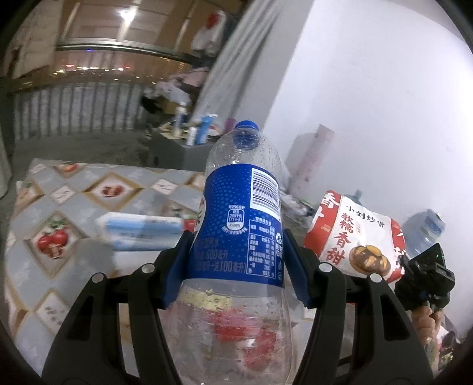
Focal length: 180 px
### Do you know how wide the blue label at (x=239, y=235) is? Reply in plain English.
Around 2 inches across.

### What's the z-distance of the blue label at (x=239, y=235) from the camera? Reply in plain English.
4 inches or so.

